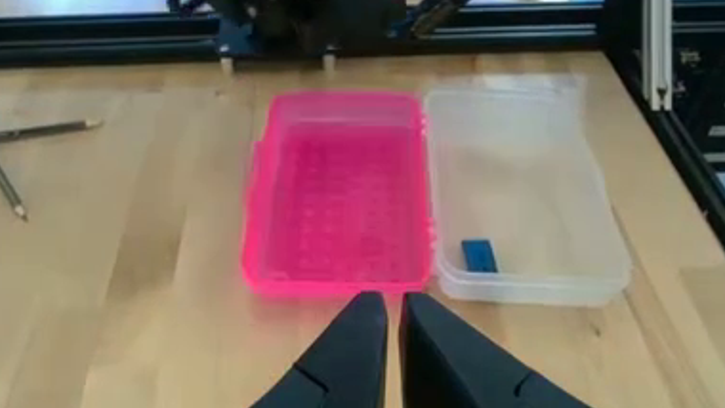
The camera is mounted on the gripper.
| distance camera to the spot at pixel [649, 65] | 24.7 in |
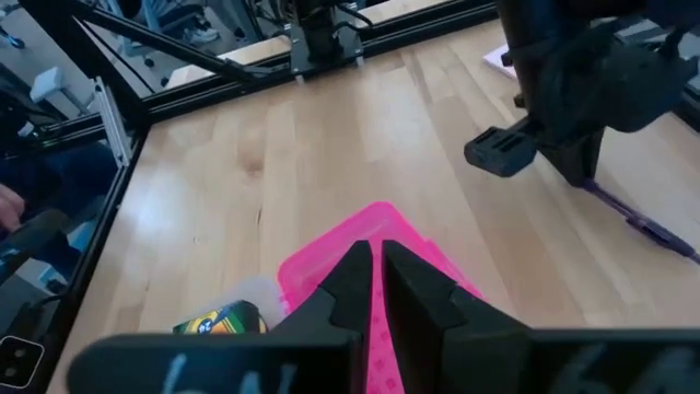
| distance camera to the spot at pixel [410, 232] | 14.4 in |
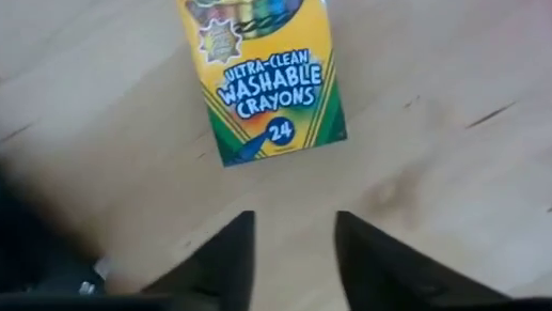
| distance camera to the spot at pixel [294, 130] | 7.4 in |
